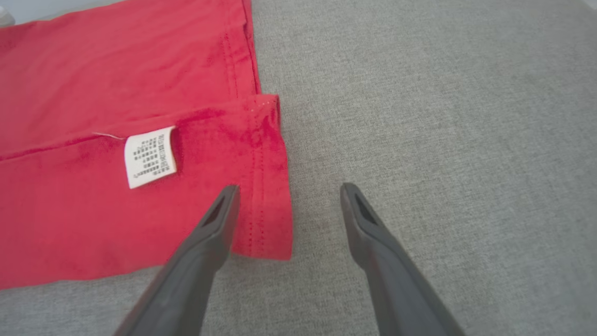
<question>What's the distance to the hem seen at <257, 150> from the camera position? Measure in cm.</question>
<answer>14.2 cm</answer>
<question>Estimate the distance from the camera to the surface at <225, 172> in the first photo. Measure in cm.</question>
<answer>13.9 cm</answer>
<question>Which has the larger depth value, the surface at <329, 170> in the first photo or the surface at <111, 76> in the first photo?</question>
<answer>the surface at <111, 76> in the first photo</answer>
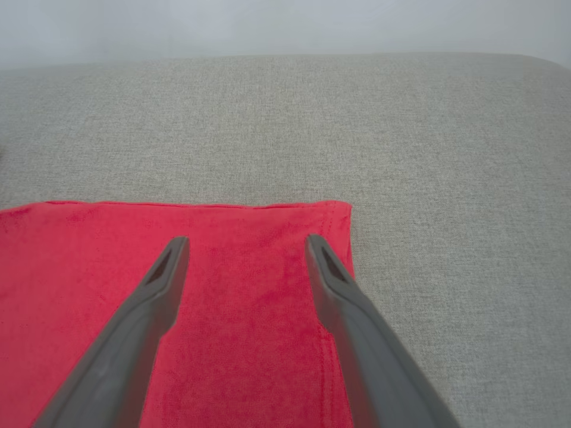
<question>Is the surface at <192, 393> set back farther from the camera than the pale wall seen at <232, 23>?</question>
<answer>no</answer>
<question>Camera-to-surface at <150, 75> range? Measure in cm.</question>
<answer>28.0 cm</answer>
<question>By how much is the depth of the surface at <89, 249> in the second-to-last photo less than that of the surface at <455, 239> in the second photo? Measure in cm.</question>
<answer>6.8 cm</answer>
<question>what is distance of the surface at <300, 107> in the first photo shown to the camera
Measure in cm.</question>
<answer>15.5 cm</answer>
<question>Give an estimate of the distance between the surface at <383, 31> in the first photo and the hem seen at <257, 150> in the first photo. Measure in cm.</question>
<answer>12.7 cm</answer>
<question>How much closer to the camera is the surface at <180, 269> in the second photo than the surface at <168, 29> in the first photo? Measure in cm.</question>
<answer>10.5 cm</answer>
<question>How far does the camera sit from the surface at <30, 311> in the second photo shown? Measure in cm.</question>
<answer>15.2 cm</answer>
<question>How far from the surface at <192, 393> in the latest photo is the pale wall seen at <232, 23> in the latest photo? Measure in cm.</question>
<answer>45.5 cm</answer>
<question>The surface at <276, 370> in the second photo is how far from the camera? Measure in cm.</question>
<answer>14.5 cm</answer>
